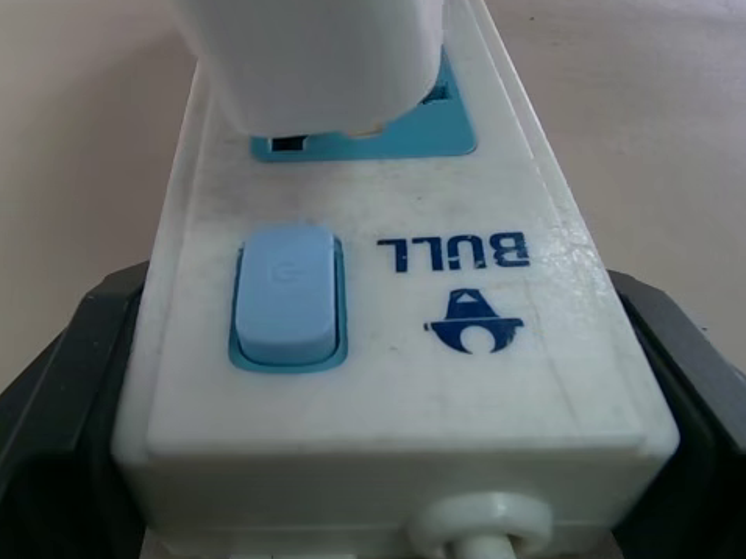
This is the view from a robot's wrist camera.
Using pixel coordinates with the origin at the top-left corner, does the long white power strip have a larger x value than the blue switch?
yes

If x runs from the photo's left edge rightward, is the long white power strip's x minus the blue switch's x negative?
no

